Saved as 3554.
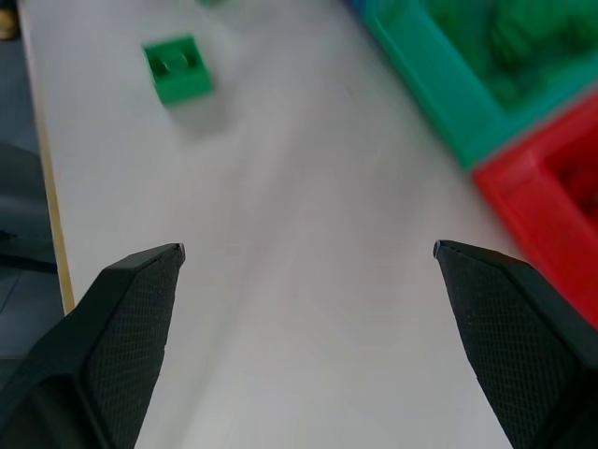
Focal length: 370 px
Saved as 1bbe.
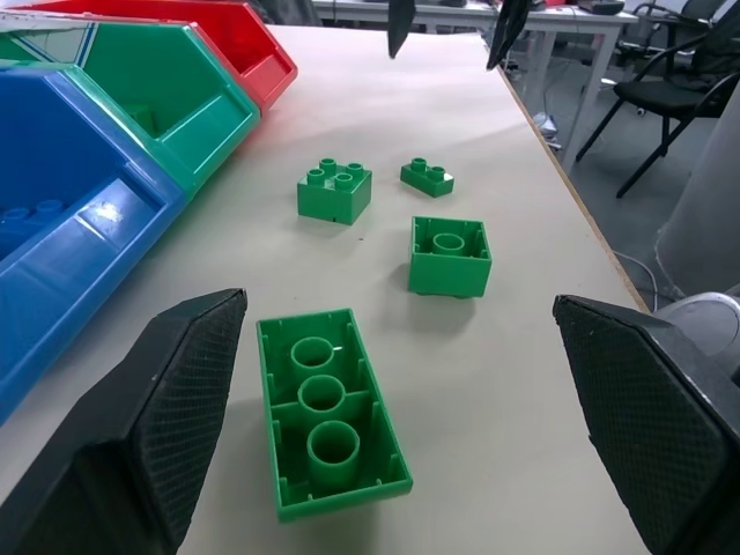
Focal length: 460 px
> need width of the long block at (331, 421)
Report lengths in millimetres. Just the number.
28
